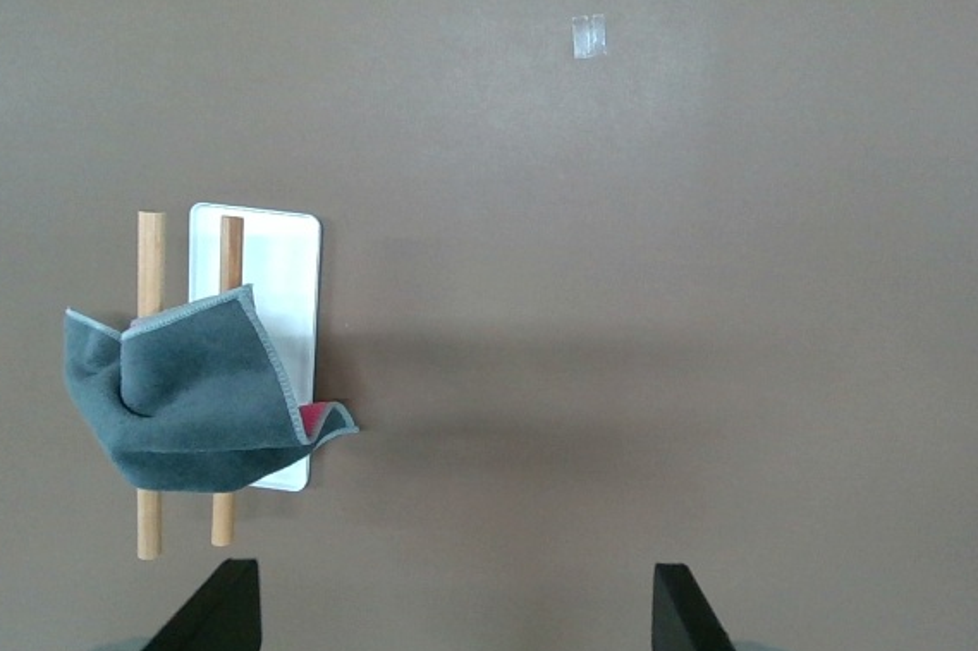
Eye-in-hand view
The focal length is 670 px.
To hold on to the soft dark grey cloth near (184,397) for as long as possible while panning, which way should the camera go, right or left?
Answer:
left
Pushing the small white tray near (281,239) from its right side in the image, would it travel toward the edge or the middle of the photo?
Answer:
the edge
